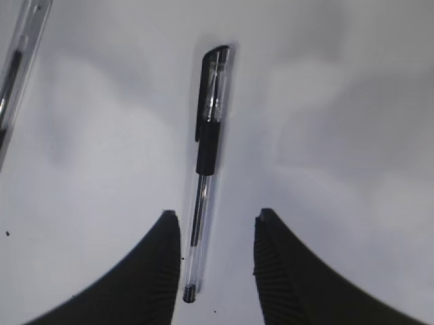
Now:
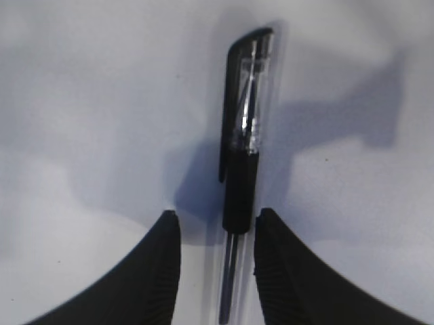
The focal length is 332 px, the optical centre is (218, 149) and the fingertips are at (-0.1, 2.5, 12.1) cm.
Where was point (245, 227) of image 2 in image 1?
[211, 171]
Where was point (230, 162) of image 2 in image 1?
[202, 128]
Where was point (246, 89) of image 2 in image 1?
[213, 80]
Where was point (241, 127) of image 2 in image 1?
[209, 104]
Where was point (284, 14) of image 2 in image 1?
[238, 38]
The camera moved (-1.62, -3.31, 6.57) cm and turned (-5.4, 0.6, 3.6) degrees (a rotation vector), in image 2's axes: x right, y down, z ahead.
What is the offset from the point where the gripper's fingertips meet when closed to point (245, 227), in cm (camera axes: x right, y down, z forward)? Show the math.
In image 1: (211, 171)
Lens distortion: small
Without the rotation = (211, 171) rotated by (5.4, -0.6, -3.6) degrees = (208, 140)
Disparity in y = 140 - 227 = -87 px
Pixels from centre = 140 - 149 = -9 px
Depth = (focal length × move down - pixels from centre × move ahead) / disparity = (332 × (-3.31) - (-9) × 6.57) / (-87) = (-1098.92 - (-59.13)) / (-87) = -1039.79 / (-87) = 12.0 cm
Right of the camera = (x - centre x) × depth / focal length = (245 - 218) × 12.0 / 332 = 1.0 cm
Down from the camera = (y - centre y) × depth / focal length = (227 - 149) × 12.0 / 332 = 2.8 cm
Offset = (right, down, depth) - fingertips = (1.0, 2.8, 12.0) - (-0.1, 2.5, 12.1) = (1.1, 0.3, -0.1) cm
Between the fingers? yes
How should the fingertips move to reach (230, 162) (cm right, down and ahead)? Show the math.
In image 1: (202, 128)
Lens distortion: small
Without the rotation = (202, 128) rotated by (5.4, -0.6, -3.6) degrees = (196, 97)
Disparity in y = 97 - 162 = -65 px
Pixels from centre = 97 - 149 = -52 px
Depth = (focal length × move down - pixels from centre × move ahead) / disparity = (332 × (-3.31) - (-52) × 6.57) / (-65) = (-1098.92 - (-341.64)) / (-65) = -757.28 / (-65) = 11.7 cm
Right of the camera = (x - centre x) × depth / focal length = (230 - 218) × 11.7 / 332 = 0.4 cm
Down from the camera = (y - centre y) × depth / focal length = (162 - 149) × 11.7 / 332 = 0.5 cm
Offset = (right, down, depth) - fingertips = (0.4, 0.5, 11.7) - (-0.1, 2.5, 12.1) = (0.5, -2.0, -0.4) cm
Between the fingers? no
